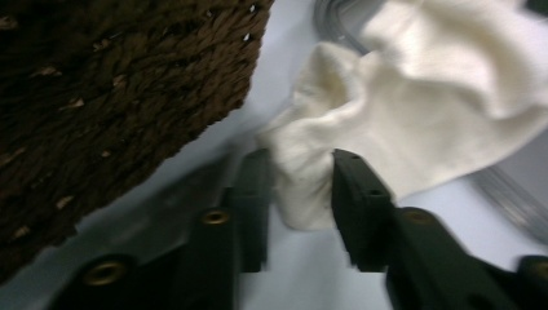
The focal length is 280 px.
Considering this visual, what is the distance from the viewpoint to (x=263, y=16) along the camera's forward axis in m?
0.08

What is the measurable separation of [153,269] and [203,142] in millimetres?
63

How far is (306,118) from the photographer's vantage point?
10.0 centimetres

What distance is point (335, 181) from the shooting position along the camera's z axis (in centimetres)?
8.9

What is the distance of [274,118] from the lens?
0.12 meters

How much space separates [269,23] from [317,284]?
126 millimetres

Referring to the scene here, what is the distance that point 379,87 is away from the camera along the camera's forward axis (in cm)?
10.7

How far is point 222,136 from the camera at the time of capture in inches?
4.61

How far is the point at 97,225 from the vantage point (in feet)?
0.31

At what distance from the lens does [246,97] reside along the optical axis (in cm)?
12.7

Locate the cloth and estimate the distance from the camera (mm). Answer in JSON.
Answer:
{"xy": [388, 97], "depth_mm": 110}

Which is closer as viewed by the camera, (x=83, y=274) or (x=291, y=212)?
(x=83, y=274)

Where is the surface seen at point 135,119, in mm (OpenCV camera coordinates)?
(-37, -9, 75)

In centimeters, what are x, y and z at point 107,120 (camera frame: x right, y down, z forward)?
(-4.0, -0.8, 6.7)

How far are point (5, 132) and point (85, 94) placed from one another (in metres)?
0.01

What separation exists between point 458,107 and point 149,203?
0.388 ft

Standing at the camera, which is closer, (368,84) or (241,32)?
(241,32)
